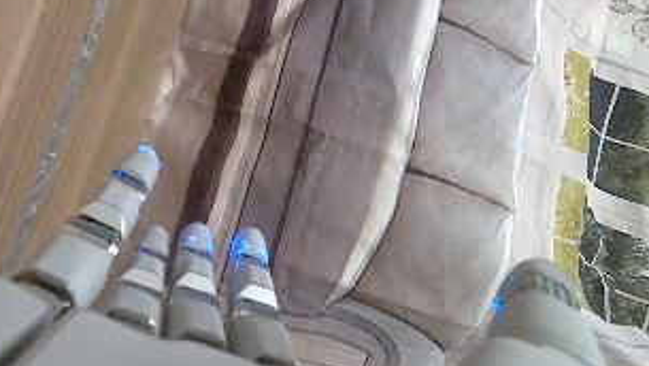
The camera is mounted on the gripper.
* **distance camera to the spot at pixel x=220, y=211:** 0.530 m.
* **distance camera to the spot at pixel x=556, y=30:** 0.725 m.
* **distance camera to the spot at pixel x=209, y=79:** 0.580 m.
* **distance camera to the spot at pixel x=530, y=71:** 0.678 m.
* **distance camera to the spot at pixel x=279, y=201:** 0.540 m.
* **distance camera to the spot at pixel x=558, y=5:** 0.735 m.
